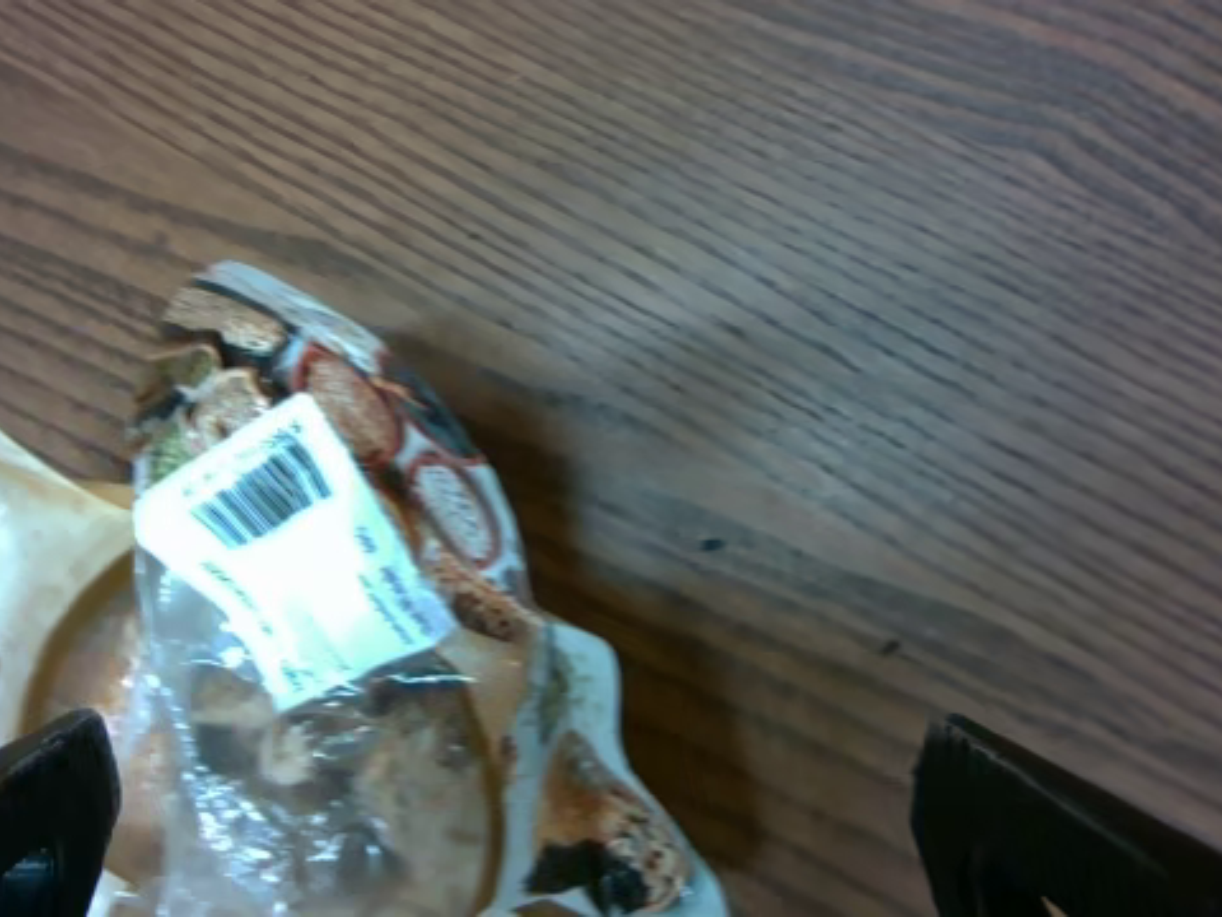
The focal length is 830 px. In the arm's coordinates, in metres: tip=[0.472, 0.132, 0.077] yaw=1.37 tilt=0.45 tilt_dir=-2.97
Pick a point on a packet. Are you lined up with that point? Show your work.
Packet: at (390, 709)
Where the gripper would land: (560, 651)
Error right in the picture ≈ -0.027 m
Error up in the picture ≈ -0.009 m
Picture right, in the arm's axes = (cos(yaw), sin(yaw)) = (cos(1.37), sin(1.37)) = (0.199, 0.980)
Picture up, in the arm's axes = (-sin(yaw), cos(yaw)) = (-0.980, 0.199)
Move = error right × picture right + error up × picture up = -0.027 × (0.199, 0.980) + (-0.009) × (-0.980, 0.199) = (0.003, -0.028) m
Target = tip + move = (0.472, 0.132) + (0.003, -0.028) = (0.475, 0.104) m
Distance to move = √(0.003² + (-0.028)²) = 0.028 m
Lined up (within 0.02 m)? 0.028 ≥ 0.02, so no
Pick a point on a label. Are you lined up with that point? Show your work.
Label: at (266, 523)
Where the gripper would land: (560, 651)
Error right in the picture ≈ -0.045 m
Error up in the picture ≈ 0.024 m
Picture right, in the arm's axes = (cos(yaw), sin(yaw)) = (cos(1.37), sin(1.37)) = (0.199, 0.980)
Picture up, in the arm's axes = (-sin(yaw), cos(yaw)) = (-0.980, 0.199)
Move = error right × picture right + error up × picture up = -0.045 × (0.199, 0.980) + 0.024 × (-0.980, 0.199) = (-0.032, -0.039) m
Target = tip + move = (0.472, 0.132) + (-0.032, -0.039) = (0.440, 0.093) m
Distance to move = √((-0.032)² + (-0.039)²) = 0.050 m
Lined up (within 0.02 m)? 0.050 ≥ 0.02, so no
